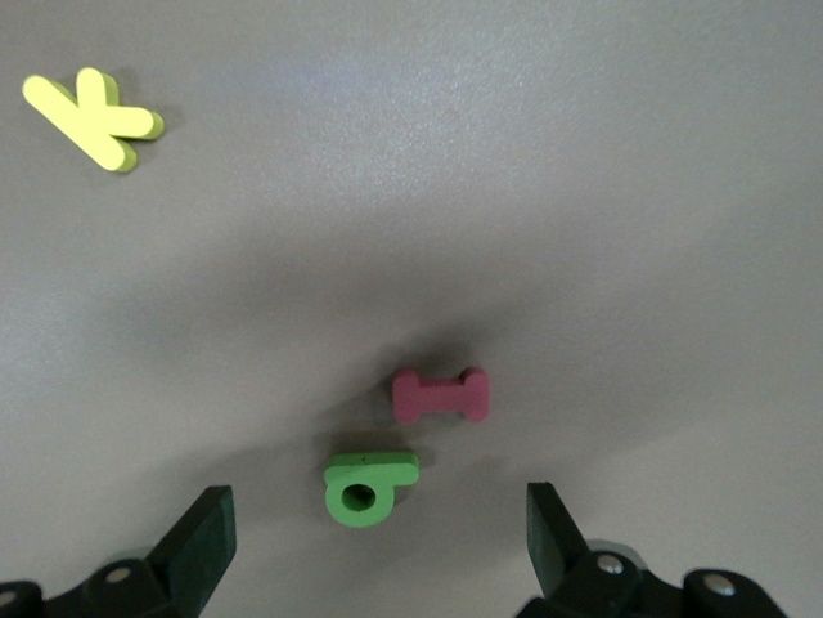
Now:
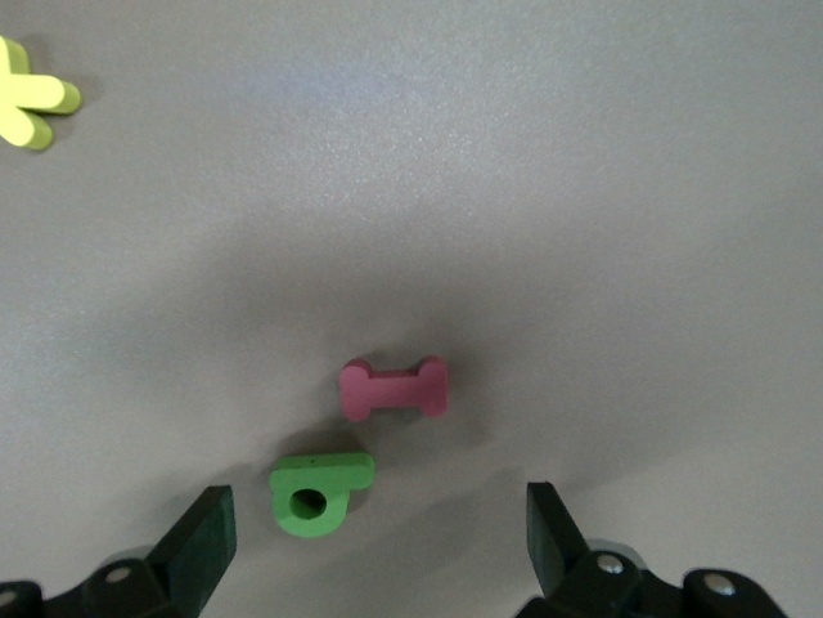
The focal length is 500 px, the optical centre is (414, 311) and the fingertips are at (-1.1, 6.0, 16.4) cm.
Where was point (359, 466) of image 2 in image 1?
[406, 464]
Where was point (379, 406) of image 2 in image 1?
[428, 411]
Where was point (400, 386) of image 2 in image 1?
[447, 394]
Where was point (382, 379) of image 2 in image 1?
[431, 387]
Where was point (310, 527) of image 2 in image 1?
[360, 518]
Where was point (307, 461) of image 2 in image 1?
[359, 459]
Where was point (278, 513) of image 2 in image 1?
[331, 504]
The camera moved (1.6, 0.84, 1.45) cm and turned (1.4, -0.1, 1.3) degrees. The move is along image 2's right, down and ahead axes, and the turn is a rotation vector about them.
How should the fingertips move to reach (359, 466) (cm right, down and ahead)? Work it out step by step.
In image 1: (406, 464)
Lens distortion: small
With the camera's turn undone = (406, 464) rotated by (-1.4, 0.1, -1.3) degrees = (410, 478)
Shift in x = 410 - 359 = 51 px
Pixels from centre = 410 - 414 = -4 px
Depth = (focal length * move right - pixels from centre * move ahead) / shift = (500 * 1.6 - (-4) * 1.45) / 51 = (800 - (-5.8)) / 51 = 805.8 / 51 = 15.8 cm
Right of the camera = (x - centre x) * depth / focal length = (359 - 414) * 15.8 / 500 = -1.7 cm
Down from the camera = (y - centre y) * depth / focal length = (466 - 311) * 15.8 / 500 = 4.9 cm
From the fingertips = (right, down, depth) - fingertips = (-1.7, 4.9, 15.8) - (-1.1, 6.0, 16.4) = (-0.6, -1.1, -0.6) cm
Would the fingertips close on that exact spot? maybe
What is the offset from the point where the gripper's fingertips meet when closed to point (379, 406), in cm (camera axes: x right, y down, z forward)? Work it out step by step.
In image 1: (428, 411)
Lens distortion: small
With the camera's turn undone = (428, 411) rotated by (-1.4, 0.1, -1.3) degrees = (431, 423)
Shift in x = 431 - 379 = 52 px
Pixels from centre = 431 - 414 = 17 px
Depth = (focal length * move right - pixels from centre * move ahead) / shift = (500 * 1.6 - 17 * 1.45) / 52 = (800 - 24.65) / 52 = 775.35 / 52 = 14.9 cm
Right of the camera = (x - centre x) * depth / focal length = (379 - 414) * 14.9 / 500 = -1.0 cm
Down from the camera = (y - centre y) * depth / focal length = (406 - 311) * 14.9 / 500 = 2.8 cm
From the fingertips = (right, down, depth) - fingertips = (-1.0, 2.8, 14.9) - (-1.1, 6.0, 16.4) = (0.1, -3.2, -1.5) cm
Would the fingertips close on that exact spot? no
